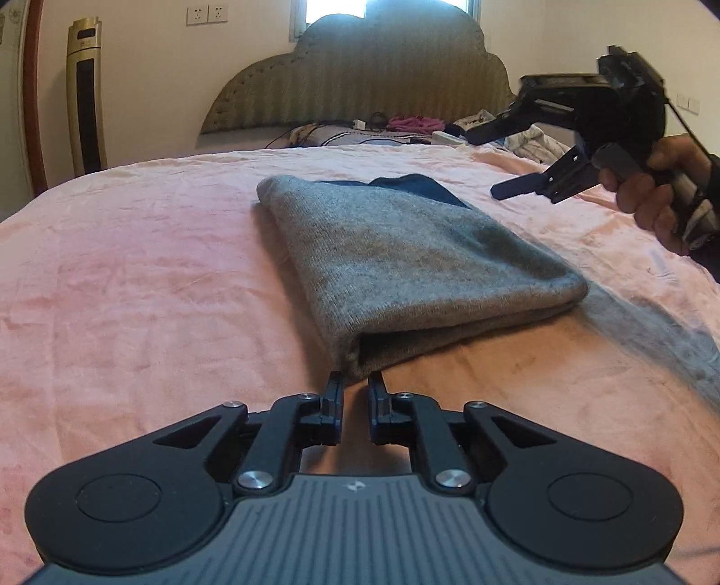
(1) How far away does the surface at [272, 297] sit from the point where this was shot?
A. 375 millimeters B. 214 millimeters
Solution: B.
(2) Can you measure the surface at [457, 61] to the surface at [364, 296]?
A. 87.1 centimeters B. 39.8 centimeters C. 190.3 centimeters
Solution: C.
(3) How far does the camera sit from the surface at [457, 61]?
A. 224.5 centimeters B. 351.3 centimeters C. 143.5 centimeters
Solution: C.
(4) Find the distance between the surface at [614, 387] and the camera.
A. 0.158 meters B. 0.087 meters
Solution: A.
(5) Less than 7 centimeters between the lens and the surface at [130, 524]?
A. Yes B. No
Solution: A.
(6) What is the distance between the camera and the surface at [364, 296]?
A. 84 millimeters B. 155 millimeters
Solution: B.
